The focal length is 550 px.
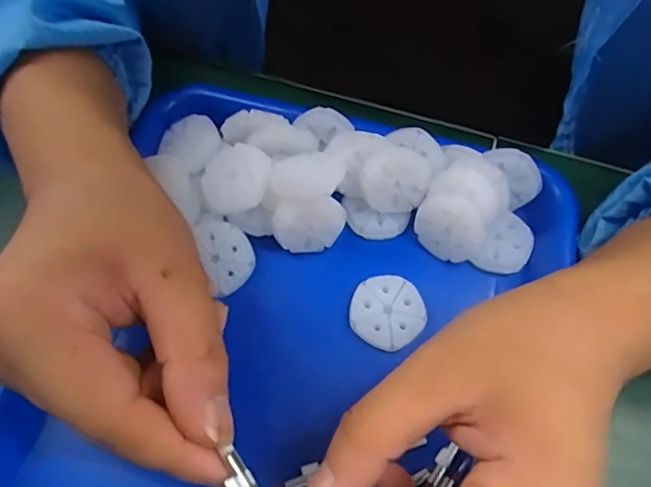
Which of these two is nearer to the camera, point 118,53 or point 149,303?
point 149,303

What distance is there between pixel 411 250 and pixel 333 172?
7.4cm

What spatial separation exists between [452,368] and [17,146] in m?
0.217

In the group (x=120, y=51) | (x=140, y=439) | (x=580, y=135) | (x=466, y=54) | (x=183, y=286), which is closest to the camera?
(x=140, y=439)

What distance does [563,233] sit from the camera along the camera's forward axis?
0.954 ft

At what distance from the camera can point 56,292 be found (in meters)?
0.173

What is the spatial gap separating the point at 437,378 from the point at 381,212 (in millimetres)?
141

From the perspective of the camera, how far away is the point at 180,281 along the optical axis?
0.636 ft

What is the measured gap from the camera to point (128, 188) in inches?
8.52

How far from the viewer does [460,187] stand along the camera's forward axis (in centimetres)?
28.4

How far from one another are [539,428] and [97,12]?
28.1cm

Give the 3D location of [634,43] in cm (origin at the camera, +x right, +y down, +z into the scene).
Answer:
(15.6, -10.1, 27.3)

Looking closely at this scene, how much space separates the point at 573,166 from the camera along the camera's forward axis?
1.123ft

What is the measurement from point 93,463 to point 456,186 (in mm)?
222

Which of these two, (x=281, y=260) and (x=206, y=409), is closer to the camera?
(x=206, y=409)

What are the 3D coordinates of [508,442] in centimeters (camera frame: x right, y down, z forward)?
(5.4, 5.9, 16.1)

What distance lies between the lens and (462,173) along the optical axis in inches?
11.27

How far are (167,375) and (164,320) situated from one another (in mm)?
19

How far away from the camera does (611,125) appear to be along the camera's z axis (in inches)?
12.99

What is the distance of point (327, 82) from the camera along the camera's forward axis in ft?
1.330

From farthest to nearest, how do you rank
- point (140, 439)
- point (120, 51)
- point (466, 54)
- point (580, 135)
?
point (466, 54)
point (580, 135)
point (120, 51)
point (140, 439)

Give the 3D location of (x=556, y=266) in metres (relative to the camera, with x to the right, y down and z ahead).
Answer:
(0.124, 0.012, 0.290)

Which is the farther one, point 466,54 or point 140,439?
point 466,54
